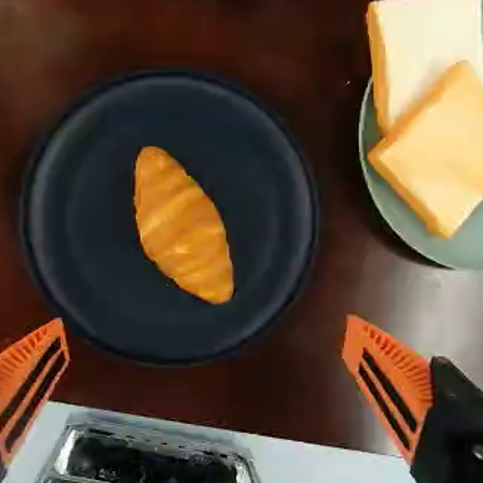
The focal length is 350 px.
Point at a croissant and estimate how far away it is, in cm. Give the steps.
Position in the image: (183, 226)
Edges: (140, 151), (216, 303)
Span in the image = √((216 - 140)² + (303 - 151)²) = 170 px
True span ≈ 14.2 cm
Depth = focal length × true span / span in the image = 350 × 14.2 / 170 = 29.2 cm
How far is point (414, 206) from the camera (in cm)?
32.8
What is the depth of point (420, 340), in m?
0.35
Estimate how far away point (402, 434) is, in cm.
12.8
